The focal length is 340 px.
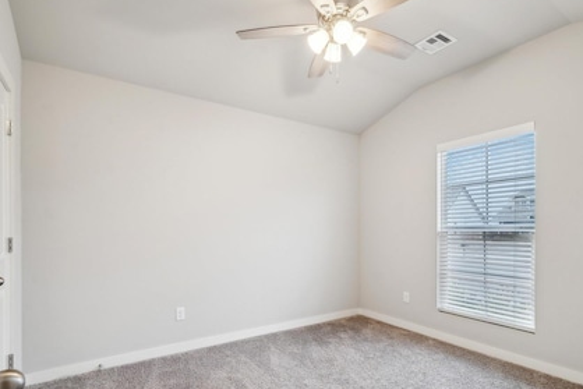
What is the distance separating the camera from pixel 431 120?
11.8 ft

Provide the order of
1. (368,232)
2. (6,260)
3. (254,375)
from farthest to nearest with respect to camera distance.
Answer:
(368,232), (254,375), (6,260)

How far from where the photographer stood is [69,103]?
2815mm

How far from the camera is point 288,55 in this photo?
298cm

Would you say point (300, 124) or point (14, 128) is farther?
point (300, 124)

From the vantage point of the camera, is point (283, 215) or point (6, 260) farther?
point (283, 215)

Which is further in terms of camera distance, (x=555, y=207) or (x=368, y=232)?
(x=368, y=232)

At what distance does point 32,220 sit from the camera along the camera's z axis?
8.53 ft

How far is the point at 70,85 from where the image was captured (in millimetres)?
2833

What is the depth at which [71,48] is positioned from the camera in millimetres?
2636

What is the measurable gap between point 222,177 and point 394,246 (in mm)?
2091

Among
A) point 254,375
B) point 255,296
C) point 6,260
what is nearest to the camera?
point 6,260

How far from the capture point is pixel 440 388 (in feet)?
7.63

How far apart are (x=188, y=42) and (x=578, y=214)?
3.21 metres

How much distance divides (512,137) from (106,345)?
3865 millimetres

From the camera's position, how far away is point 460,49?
2.97 meters

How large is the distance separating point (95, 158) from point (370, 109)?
283cm

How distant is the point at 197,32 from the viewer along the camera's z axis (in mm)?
2631

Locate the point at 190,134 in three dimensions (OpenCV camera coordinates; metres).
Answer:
(-0.96, -0.55, 3.33)

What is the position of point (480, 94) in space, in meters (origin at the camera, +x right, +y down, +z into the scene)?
(1.74, -0.90, 3.15)

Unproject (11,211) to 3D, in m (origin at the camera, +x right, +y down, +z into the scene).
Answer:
(-1.82, 0.12, 2.28)

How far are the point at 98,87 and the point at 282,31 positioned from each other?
1745mm

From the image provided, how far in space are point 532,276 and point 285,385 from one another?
86.5 inches
